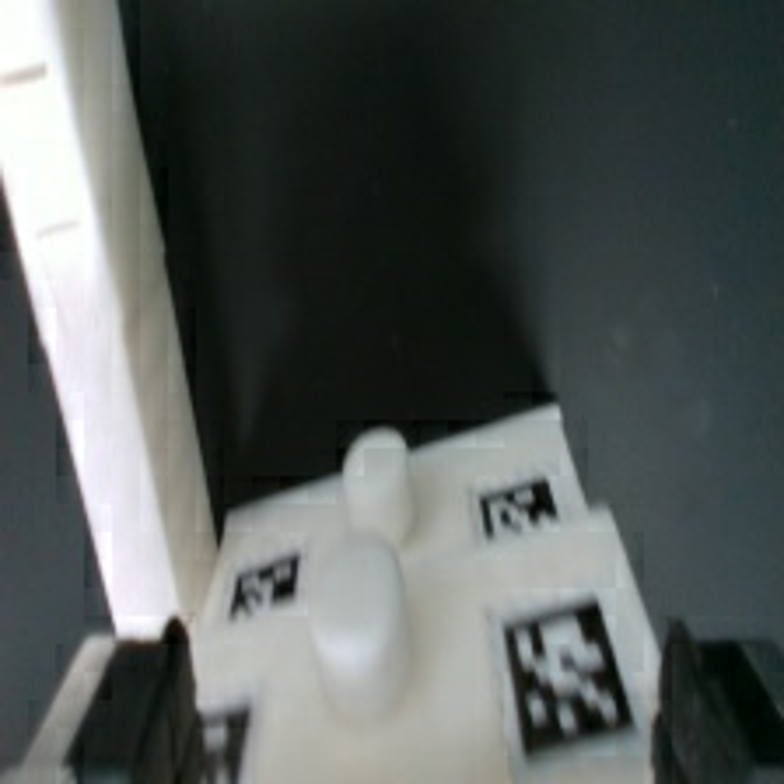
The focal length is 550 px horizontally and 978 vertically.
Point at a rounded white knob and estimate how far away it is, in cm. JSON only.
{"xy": [358, 607], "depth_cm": 11.6}
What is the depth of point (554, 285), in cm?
16.8
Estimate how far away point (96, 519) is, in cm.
15.1
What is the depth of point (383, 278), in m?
0.167
